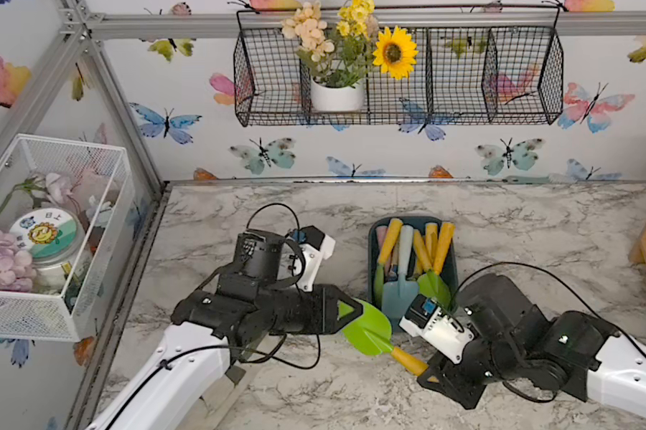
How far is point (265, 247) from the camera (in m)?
0.644
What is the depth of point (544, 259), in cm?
110.2
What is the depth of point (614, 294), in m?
1.056
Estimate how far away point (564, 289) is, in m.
1.056
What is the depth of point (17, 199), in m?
0.753
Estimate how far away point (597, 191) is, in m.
1.221
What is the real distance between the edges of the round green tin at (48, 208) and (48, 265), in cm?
7.7
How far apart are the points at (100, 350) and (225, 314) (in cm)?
59.9
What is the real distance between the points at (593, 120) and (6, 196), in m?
1.057
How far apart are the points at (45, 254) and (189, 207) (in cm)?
54.3
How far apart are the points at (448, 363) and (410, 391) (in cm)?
27.6
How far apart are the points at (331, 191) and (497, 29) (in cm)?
49.8
